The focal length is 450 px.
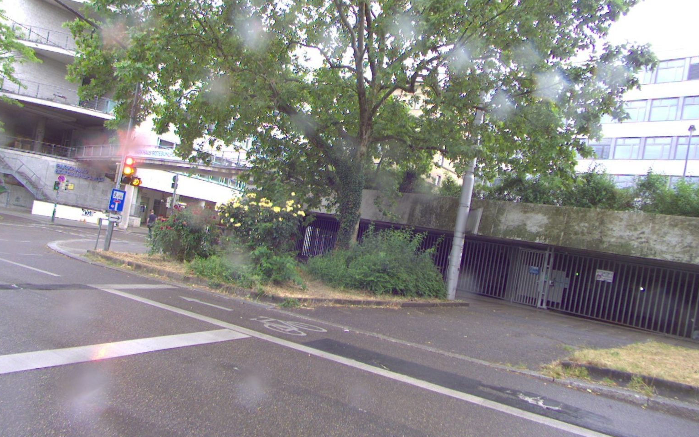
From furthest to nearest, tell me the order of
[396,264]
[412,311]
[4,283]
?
1. [396,264]
2. [412,311]
3. [4,283]

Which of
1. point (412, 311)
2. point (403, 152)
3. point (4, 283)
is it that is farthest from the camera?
point (403, 152)

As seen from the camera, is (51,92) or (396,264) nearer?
(396,264)

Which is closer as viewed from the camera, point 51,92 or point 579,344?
point 579,344

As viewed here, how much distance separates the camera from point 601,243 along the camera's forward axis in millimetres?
16597

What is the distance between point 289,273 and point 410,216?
12044mm

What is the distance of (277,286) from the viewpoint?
1111 centimetres

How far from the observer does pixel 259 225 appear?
11040mm

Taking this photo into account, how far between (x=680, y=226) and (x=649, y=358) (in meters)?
9.59

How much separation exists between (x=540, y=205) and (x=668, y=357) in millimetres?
10374

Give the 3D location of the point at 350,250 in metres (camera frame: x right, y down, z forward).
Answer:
(0.02, 1.11, 15.90)

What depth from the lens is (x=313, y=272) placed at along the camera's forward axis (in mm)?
14270

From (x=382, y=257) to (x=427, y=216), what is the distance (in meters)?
9.62

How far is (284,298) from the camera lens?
30.8ft

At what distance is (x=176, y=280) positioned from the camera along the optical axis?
1124 cm

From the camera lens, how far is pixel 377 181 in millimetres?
20468

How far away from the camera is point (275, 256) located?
37.7 feet

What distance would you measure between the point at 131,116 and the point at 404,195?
12565mm

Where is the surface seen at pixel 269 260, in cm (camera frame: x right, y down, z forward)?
(-202, 102, 1126)

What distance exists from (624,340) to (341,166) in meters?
10.1

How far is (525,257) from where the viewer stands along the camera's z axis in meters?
20.0

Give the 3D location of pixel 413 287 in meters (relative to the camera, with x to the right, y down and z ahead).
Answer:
(1.96, 2.03, 13.58)

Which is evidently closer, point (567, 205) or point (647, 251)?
point (647, 251)
